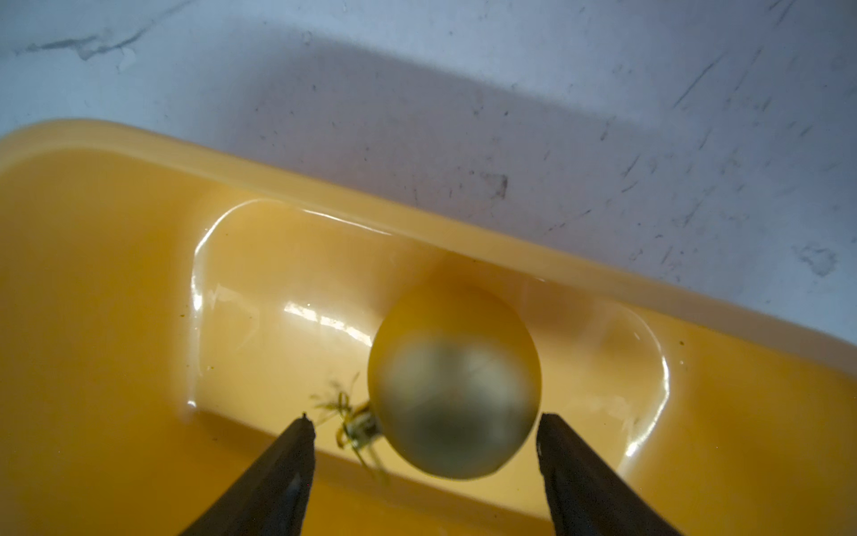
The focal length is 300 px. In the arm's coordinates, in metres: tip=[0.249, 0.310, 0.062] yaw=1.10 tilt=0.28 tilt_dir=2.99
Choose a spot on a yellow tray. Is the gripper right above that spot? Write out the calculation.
Yellow tray: at (203, 280)
Spot straight below the gripper: (433, 363)
Error right in the image ≈ -0.104 m
Error up in the image ≈ 0.034 m
Image right, in the arm's axes = (cos(yaw), sin(yaw)) = (cos(1.10), sin(1.10)) = (0.454, 0.891)
Image up, in the arm's axes = (-sin(yaw), cos(yaw)) = (-0.891, 0.454)
Move = error right × image right + error up × image up = -0.104 × (0.454, 0.891) + 0.034 × (-0.891, 0.454) = (-0.078, -0.077) m
New position = tip + move = (0.249, 0.310) + (-0.078, -0.077) = (0.171, 0.233) m
Length of the move = √((-0.078)² + (-0.077)²) = 0.110 m
Lined up (within 0.02 m)? 0.110 ≥ 0.02, so no
